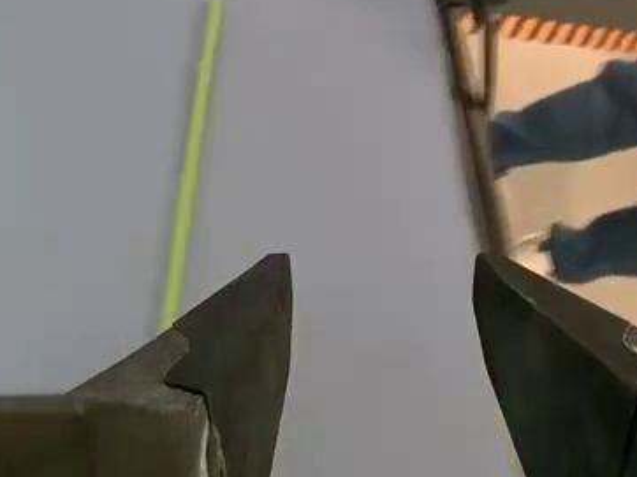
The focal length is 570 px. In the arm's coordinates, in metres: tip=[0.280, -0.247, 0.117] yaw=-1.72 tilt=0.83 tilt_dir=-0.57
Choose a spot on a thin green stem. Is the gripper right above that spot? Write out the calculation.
Thin green stem: pixel (190, 150)
Spot straight below the gripper: (229, 346)
Error right in the image ≈ -0.022 m
Error up in the image ≈ 0.073 m
Image right, in the arm's axes = (cos(yaw), sin(yaw)) = (cos(-1.72), sin(-1.72)) = (-0.149, -0.989)
Image up, in the arm's axes = (-sin(yaw), cos(yaw)) = (0.989, -0.149)
Move = error right × image right + error up × image up = -0.022 × (-0.149, -0.989) + 0.073 × (0.989, -0.149) = (0.075, 0.011) m
New position = tip + move = (0.280, -0.247) + (0.075, 0.011) = (0.355, -0.236) m
Distance to move = √(0.075² + 0.011²) = 0.076 m
Lined up (within 0.02 m)? 0.076 ≥ 0.02, so no
